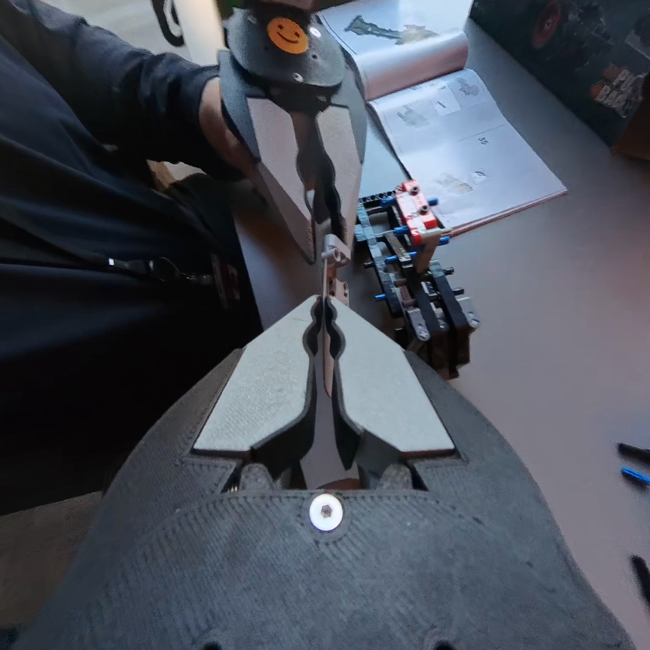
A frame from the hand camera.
1. Seen from the camera, which is farther off, pixel column 160, row 190 or pixel column 199, row 367?
Pixel column 160, row 190
2. Tell me the distance from the viewpoint to pixel column 24, row 220. [cm] Round it.
20 cm
3. At what distance from the camera does pixel column 223, row 61 appear in cm? Round it.
16 cm
4. By what amount is pixel column 197, row 101 deeper than pixel column 321, row 197 in cm? Round it.
3 cm
5. Depth of pixel column 511, row 323 from the viewer in cm? Round it.
23 cm
6. For the log: distance between pixel column 223, row 61 and pixel column 199, row 367 in cm? Round it.
31 cm
